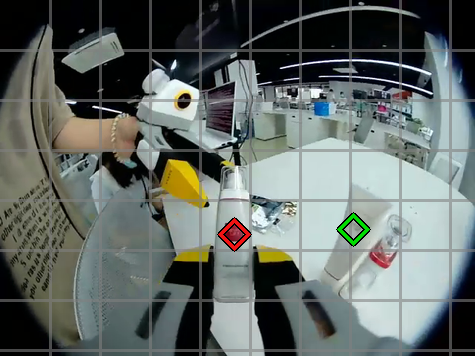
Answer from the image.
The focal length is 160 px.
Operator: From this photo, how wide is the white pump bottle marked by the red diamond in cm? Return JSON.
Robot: {"estimate_cm": 2.4}
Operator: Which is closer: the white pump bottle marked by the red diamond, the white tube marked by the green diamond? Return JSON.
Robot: {"estimate": "white pump bottle"}
